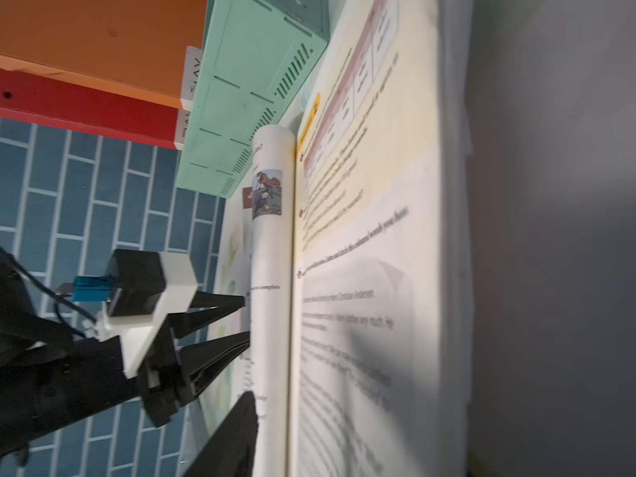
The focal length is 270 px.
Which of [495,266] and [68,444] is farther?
[68,444]

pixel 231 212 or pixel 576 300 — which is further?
pixel 231 212

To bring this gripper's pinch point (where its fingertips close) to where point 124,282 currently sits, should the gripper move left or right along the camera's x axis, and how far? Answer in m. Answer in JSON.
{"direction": "left", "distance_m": 0.115}

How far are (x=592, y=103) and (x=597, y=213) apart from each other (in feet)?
0.097

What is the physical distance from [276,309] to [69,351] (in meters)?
0.137

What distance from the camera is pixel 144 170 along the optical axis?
525 mm

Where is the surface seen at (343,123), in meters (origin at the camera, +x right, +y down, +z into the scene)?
(0.014, -0.057, 0.144)

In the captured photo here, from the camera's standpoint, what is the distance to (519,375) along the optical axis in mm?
84

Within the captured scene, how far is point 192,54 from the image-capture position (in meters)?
0.325

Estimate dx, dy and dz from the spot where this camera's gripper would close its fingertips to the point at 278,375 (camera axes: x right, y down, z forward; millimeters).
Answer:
(-27, 38, 93)

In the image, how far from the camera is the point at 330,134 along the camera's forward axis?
0.555 feet

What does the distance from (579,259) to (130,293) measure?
208 millimetres

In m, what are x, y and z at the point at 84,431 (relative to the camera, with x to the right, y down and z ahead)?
(-0.445, 0.340, 0.491)

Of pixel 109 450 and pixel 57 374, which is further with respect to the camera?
pixel 109 450

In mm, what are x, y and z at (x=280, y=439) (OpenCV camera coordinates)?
(-26, 129, 182)

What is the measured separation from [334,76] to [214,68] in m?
0.129

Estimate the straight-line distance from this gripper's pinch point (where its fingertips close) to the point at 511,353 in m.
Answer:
0.066

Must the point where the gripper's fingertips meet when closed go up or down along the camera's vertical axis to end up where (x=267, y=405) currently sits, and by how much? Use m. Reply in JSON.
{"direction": "down", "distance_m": 0.054}

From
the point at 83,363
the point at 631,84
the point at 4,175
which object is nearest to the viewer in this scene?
the point at 631,84

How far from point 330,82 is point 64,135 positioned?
1.774ft

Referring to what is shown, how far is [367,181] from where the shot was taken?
0.105m

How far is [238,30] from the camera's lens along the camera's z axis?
0.702 ft

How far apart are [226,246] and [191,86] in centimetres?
22.7

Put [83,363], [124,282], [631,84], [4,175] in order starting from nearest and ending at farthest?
[631,84] → [124,282] → [83,363] → [4,175]

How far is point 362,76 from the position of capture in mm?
123

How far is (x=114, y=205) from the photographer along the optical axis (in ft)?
1.660

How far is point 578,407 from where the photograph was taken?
0.072 m
